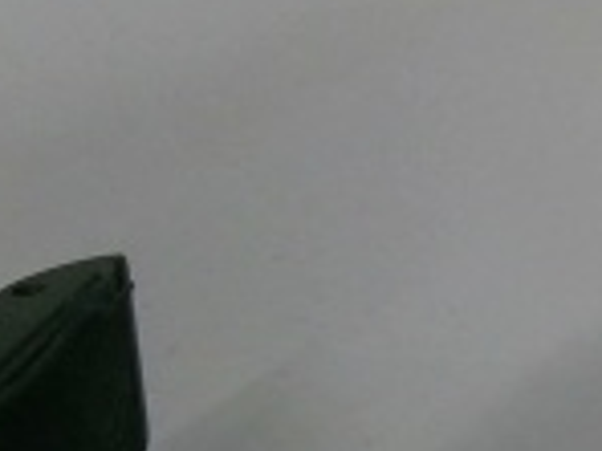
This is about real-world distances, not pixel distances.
measured distance point [583, 323] to point [364, 201] = 0.039m
3D distance between point [26, 233] and point [372, 371] = 0.056m
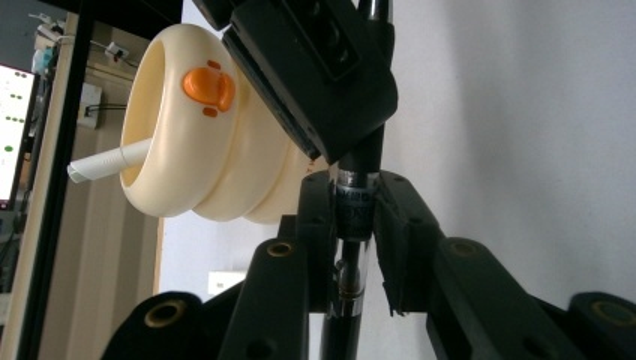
measured distance point [95, 219] to point [98, 120] = 0.404m
3D distance between point [284, 179] and point [560, 99] = 0.127m
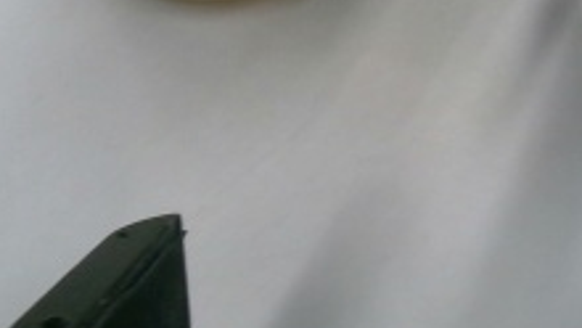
measured distance point [525, 218] to point [411, 104] = 0.049m
3D distance between point [56, 181] and point [33, 189] = 0.007m
